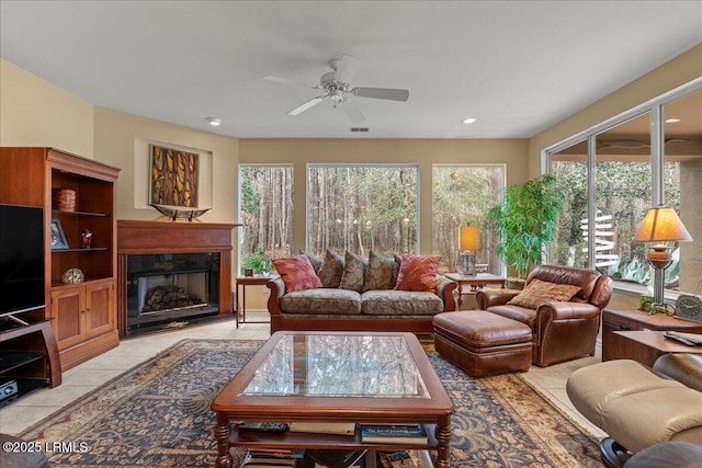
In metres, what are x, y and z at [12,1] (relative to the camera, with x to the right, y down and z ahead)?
(-2.19, -1.50, 2.21)

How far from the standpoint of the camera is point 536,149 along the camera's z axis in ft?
16.5

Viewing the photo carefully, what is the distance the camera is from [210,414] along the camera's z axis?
2.23 meters

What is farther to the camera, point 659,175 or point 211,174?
point 211,174

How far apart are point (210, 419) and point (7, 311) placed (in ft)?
5.77

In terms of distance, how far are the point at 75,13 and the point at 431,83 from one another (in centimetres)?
285

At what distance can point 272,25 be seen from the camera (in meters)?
2.43

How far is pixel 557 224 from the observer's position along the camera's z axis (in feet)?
15.0

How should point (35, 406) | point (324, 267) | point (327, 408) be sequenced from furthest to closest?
point (324, 267)
point (35, 406)
point (327, 408)

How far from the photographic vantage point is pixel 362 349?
2320 millimetres

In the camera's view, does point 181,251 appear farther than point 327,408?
Yes

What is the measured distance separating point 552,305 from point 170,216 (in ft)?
14.7

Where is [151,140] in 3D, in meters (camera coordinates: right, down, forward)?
(-2.60, -1.22, 4.46)

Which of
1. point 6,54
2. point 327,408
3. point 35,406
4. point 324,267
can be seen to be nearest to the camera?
point 327,408

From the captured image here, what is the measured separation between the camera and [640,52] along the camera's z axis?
2.76 metres

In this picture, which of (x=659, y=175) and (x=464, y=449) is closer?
(x=464, y=449)

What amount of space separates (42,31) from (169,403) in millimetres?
2869

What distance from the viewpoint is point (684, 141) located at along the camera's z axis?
2.96 metres

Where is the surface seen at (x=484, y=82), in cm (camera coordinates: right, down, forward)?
(130, -147, 332)

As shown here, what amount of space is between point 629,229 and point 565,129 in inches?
59.6

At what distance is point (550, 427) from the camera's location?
210 centimetres

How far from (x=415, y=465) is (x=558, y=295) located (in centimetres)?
233

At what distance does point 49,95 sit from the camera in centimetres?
344
